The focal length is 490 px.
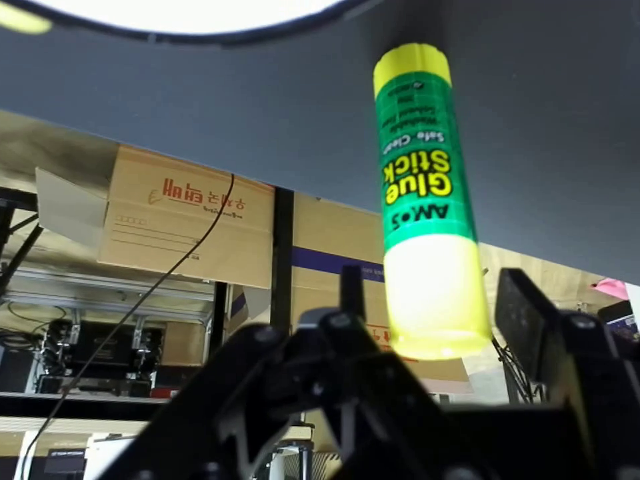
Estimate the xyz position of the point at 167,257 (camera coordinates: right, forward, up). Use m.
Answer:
(-0.360, 1.183, -0.041)

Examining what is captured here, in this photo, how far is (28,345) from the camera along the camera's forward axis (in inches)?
127.95

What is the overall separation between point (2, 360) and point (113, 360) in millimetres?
758

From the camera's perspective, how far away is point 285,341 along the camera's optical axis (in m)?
0.12

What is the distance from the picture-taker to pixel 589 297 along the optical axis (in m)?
2.75

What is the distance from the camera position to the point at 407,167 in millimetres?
167

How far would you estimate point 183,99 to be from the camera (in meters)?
0.21

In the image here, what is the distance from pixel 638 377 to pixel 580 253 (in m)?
0.28

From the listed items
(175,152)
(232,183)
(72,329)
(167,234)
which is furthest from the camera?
(72,329)

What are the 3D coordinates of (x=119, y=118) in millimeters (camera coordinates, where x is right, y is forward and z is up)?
(-91, 227, 55)

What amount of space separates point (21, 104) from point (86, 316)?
2.90 metres

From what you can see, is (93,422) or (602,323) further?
(93,422)

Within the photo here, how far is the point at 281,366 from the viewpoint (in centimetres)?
11.3

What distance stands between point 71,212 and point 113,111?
3.833 ft

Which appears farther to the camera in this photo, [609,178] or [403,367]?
[609,178]

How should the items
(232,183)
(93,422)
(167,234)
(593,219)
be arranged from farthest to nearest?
(232,183) → (167,234) → (93,422) → (593,219)

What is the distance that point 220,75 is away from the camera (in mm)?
203

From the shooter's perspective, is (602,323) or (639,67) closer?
(602,323)

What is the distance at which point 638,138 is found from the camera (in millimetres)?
237

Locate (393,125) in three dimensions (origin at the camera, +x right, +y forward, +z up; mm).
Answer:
(27, 176, 42)

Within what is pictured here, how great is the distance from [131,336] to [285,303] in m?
2.10

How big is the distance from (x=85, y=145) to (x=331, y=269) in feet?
2.63

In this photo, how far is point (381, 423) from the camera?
8.3 cm
